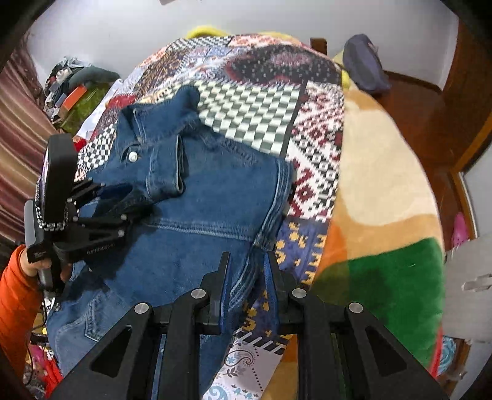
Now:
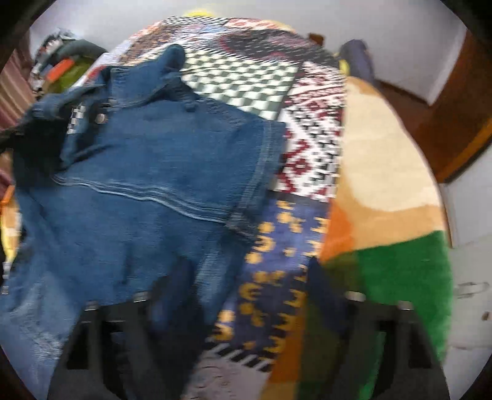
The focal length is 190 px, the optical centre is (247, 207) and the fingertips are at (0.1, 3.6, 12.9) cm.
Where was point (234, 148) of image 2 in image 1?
[253, 184]
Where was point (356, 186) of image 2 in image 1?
[351, 206]
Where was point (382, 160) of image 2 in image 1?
[376, 179]
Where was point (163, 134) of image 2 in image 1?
[191, 172]
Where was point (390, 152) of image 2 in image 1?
[384, 170]
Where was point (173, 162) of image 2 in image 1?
[204, 197]
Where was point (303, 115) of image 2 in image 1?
[307, 144]
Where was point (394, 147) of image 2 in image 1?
[388, 165]
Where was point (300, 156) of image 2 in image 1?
[306, 184]
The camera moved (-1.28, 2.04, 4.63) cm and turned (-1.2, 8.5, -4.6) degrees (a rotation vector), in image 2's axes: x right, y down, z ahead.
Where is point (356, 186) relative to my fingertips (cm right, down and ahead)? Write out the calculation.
Same point in image 1: (351, 206)
Lens distortion: significant, but it mostly cancels in the depth
Corrected for the turn = (351, 206) rotated by (1.2, -8.5, 4.6) degrees = (317, 209)
Disparity in x = 317 - 356 = -39 px
Pixels from centre = 317 - 247 = 70 px
Depth = (focal length * move right - pixels from centre * move ahead) / disparity = (190 * (-1.28) - 70 * 4.63) / (-39) = (-243.2 - 324.1) / (-39) = -567.3 / (-39) = 14.5 cm
Right of the camera ≈ 9.5 cm
Down from the camera ≈ -1.8 cm
From the fingertips = (right, down, depth) - fingertips = (9.5, -1.8, 14.5) - (0.1, 3.6, 12.9) = (9.4, -5.4, 1.6) cm
Would the fingertips close on that exact spot? no
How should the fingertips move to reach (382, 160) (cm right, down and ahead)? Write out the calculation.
Same point in image 1: (376, 179)
Lens distortion: too large to triangulate
Estimated depth ≈ 14.6 cm
Right of the camera ≈ 13.2 cm
Down from the camera ≈ -4.6 cm
From the fingertips = (right, down, depth) - fingertips = (13.2, -4.6, 14.6) - (0.1, 3.6, 12.9) = (13.1, -8.2, 1.7) cm
Would the fingertips close on that exact spot? no
